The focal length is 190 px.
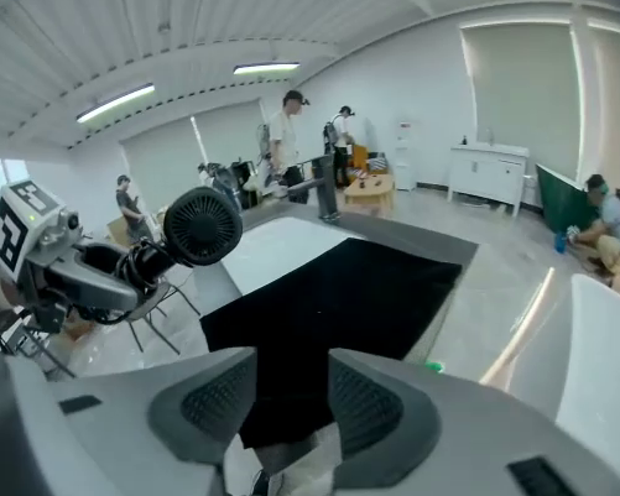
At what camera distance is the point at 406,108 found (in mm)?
2603

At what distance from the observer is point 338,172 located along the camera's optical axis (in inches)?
145.80

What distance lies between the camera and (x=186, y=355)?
3.392 feet

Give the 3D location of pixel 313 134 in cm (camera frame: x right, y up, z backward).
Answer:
(13.9, 300.0, -451.3)

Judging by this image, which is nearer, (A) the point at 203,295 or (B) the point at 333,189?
(A) the point at 203,295

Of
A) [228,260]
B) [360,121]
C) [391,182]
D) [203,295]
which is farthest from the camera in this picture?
[360,121]

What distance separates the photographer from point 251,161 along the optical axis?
14.347 feet

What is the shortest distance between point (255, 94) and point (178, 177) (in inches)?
110.57

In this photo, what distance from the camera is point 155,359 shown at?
1.006 meters

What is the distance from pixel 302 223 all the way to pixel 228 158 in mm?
4538

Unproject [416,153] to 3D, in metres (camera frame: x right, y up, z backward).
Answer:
(1.882, 1.653, -2.897)

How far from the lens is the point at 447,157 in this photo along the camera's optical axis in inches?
98.82

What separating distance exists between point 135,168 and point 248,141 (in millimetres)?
2775

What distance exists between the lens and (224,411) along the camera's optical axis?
0.069m

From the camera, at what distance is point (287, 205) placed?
0.812m

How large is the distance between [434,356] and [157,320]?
7.215 feet

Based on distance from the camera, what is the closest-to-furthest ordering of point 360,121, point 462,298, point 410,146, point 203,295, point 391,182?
point 203,295
point 462,298
point 391,182
point 410,146
point 360,121

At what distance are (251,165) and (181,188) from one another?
180.2 cm

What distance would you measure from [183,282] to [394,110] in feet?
14.110

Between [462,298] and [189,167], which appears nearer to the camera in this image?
[462,298]

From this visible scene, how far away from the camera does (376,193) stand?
1812mm

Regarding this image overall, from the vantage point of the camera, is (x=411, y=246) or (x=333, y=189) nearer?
(x=411, y=246)

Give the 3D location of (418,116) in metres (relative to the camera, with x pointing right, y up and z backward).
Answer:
(1.828, 2.167, -2.534)
